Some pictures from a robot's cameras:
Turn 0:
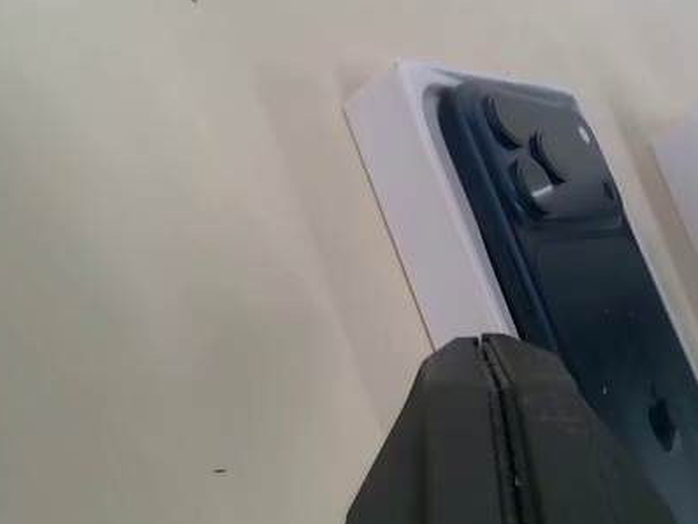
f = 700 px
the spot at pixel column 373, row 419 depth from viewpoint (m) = 0.154
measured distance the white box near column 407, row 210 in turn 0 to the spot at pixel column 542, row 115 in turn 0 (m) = 0.058
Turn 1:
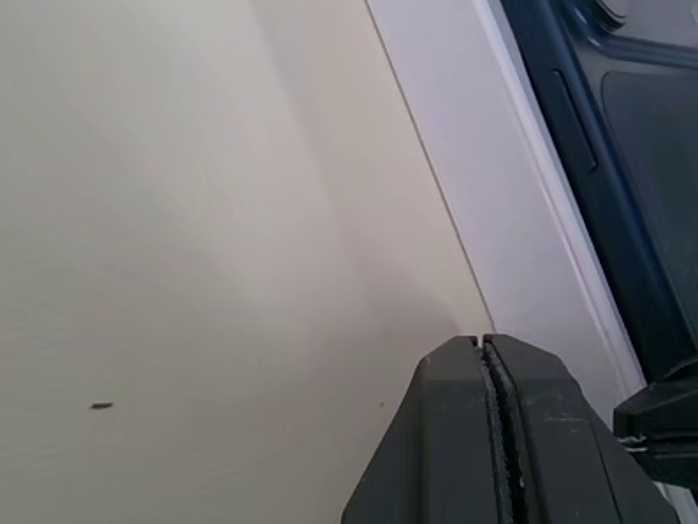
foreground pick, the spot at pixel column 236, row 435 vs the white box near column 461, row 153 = spot at pixel column 236, row 435
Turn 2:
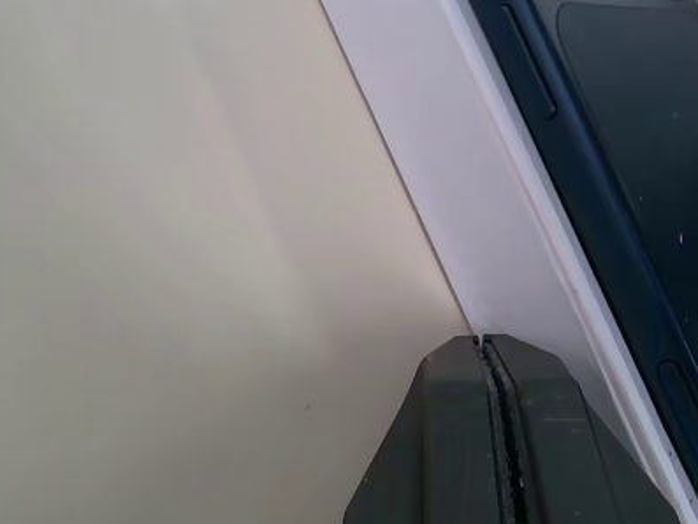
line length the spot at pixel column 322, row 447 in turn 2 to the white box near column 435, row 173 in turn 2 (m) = 0.043
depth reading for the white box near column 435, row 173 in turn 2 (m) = 0.103
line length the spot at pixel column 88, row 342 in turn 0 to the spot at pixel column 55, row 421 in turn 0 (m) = 0.015
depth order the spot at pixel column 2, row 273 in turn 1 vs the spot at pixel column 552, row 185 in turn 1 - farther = spot at pixel column 552, row 185 in turn 1
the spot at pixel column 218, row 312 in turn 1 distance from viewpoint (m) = 0.092
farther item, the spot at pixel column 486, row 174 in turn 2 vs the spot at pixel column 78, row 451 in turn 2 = spot at pixel column 486, row 174 in turn 2
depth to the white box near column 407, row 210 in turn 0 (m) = 0.179
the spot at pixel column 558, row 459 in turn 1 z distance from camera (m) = 0.064
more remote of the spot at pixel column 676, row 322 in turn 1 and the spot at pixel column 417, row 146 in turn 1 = spot at pixel column 417, row 146 in turn 1
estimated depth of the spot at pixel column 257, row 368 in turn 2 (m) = 0.086
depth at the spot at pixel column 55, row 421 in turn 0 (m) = 0.117
